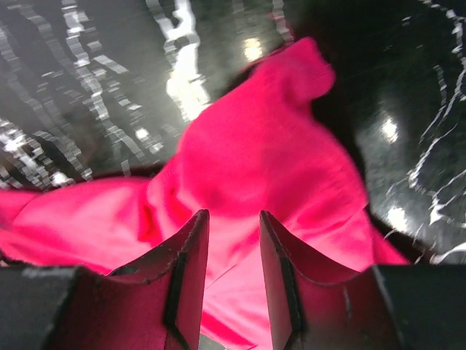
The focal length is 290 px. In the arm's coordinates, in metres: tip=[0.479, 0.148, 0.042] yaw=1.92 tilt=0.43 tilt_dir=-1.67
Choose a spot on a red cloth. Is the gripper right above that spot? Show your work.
Red cloth: pixel (256, 153)
Where the gripper would land: (237, 207)
Error right in the image ≈ 0.008 m
Error up in the image ≈ 0.032 m
Image right, in the arm's axes = (cos(yaw), sin(yaw)) = (cos(1.92), sin(1.92)) = (-0.342, 0.940)
Image up, in the arm's axes = (-sin(yaw), cos(yaw)) = (-0.940, -0.342)
Move = error right * image right + error up * image up = 0.008 * (-0.342, 0.940) + 0.032 * (-0.940, -0.342) = (-0.033, -0.003) m
Goal = tip + move = (0.479, 0.148) + (-0.033, -0.003) = (0.446, 0.145) m
Length of the move = sqrt((-0.033)^2 + (-0.003)^2) = 0.033 m
Lined up (within 0.02 m)? 0.033 >= 0.02, so no
